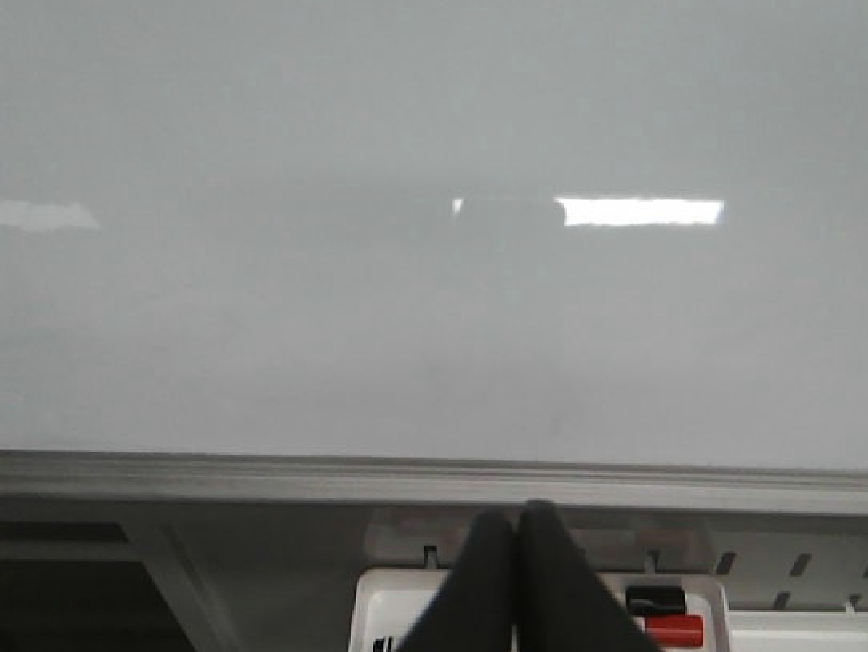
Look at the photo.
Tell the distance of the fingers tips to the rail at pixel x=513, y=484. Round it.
Roughly 19 cm.

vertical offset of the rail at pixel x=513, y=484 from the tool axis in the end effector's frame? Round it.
Down by 9 cm.

